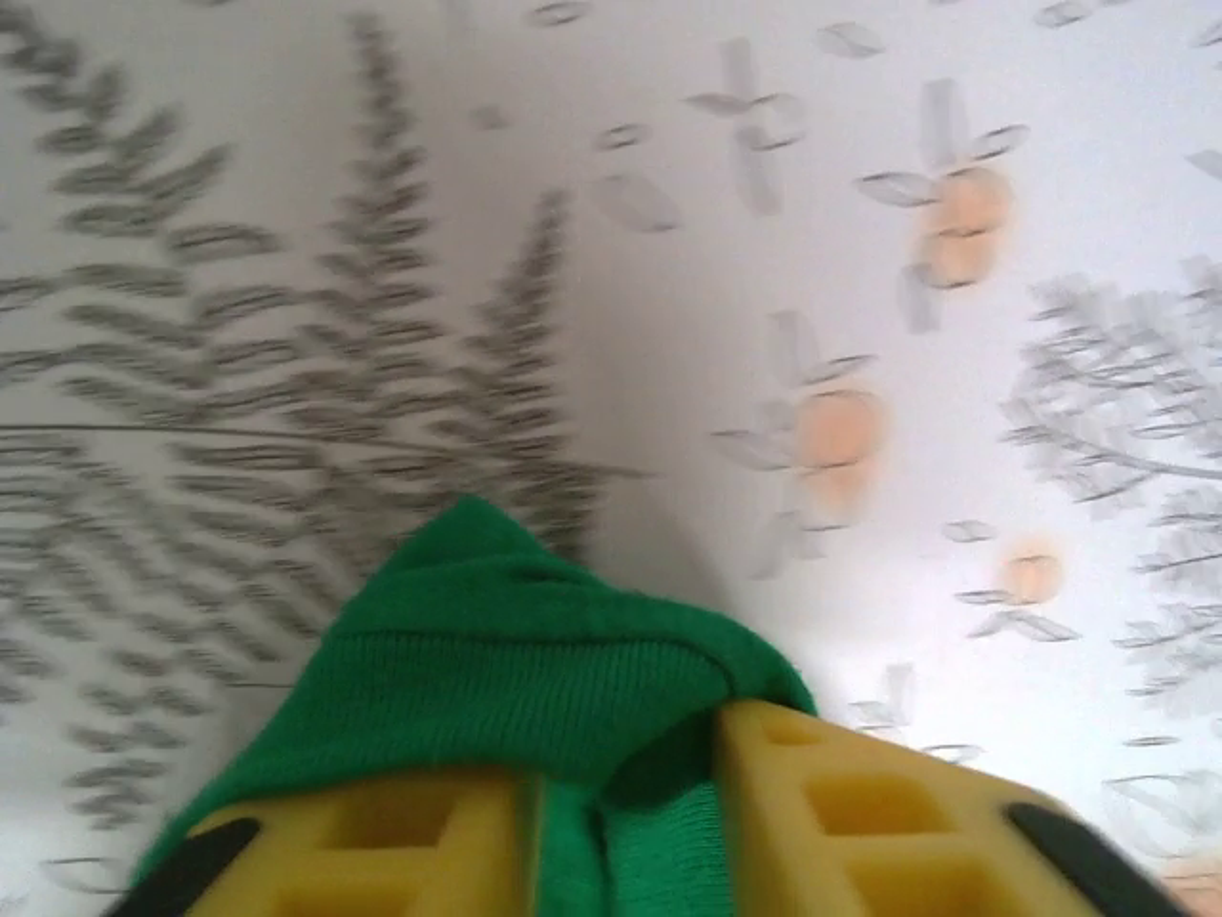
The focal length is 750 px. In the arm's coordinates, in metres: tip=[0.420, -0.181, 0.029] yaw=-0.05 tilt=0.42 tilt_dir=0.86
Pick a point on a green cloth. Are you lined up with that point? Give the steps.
Green cloth: at (482, 650)
Going straight down, the gripper lands at: (631, 732)
Gap right in the picture ≈ -0.019 m
Gap up in the picture ≈ 0.016 m
Picture right, in the arm's axes = (cos(yaw), sin(yaw)) = (cos(-0.05), sin(-0.05)) = (0.999, -0.050)
Picture up, in the arm's axes = (-sin(yaw), cos(yaw)) = (0.050, 0.999)
Move = gap right × picture right + gap up × picture up = -0.019 × (0.999, -0.050) + 0.016 × (0.050, 0.999) = (-0.018, 0.017) m
Goal = tip + move = (0.420, -0.181) + (-0.018, 0.017) = (0.402, -0.164) m
Length of the move = √((-0.018)² + 0.017²) = 0.025 m
Lined up (within 0.02 m)? 0.025 ≥ 0.02, so no
